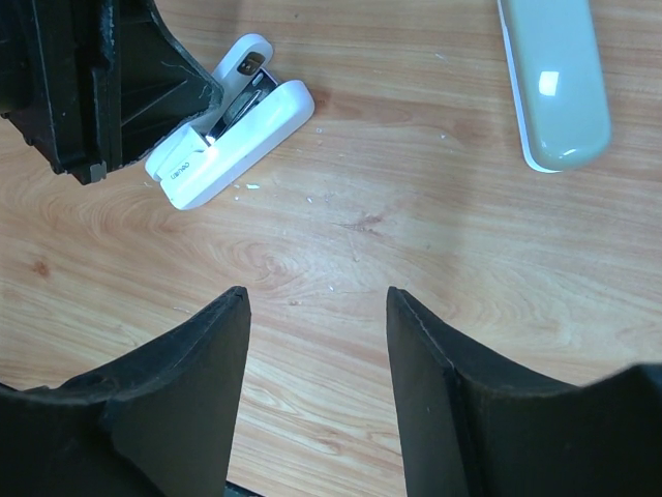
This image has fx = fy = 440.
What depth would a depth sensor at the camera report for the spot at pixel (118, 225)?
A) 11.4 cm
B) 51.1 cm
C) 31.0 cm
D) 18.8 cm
C) 31.0 cm
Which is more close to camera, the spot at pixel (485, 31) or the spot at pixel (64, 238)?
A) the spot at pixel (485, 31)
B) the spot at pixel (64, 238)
A) the spot at pixel (485, 31)
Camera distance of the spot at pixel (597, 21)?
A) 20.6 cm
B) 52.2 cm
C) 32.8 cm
A) 20.6 cm
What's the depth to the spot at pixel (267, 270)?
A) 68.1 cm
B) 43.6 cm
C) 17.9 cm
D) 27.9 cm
D) 27.9 cm
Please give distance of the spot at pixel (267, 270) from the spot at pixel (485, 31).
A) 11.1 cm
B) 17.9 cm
B) 17.9 cm
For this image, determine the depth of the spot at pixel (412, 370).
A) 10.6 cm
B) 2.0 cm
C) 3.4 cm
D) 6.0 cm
A) 10.6 cm
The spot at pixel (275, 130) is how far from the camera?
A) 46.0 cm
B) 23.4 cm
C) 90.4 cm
B) 23.4 cm
